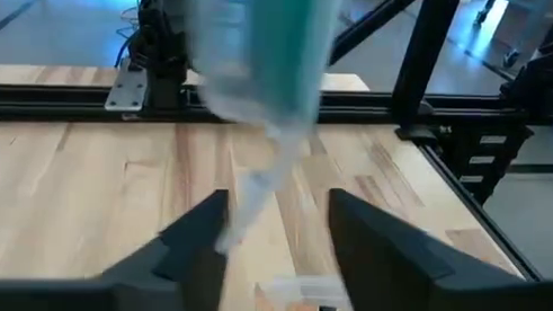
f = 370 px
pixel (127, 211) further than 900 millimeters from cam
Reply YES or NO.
NO
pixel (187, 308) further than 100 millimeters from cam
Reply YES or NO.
NO
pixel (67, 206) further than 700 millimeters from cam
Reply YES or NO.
NO
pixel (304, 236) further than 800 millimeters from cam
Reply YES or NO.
NO
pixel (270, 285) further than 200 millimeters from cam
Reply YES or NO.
YES
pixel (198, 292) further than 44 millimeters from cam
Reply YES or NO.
YES
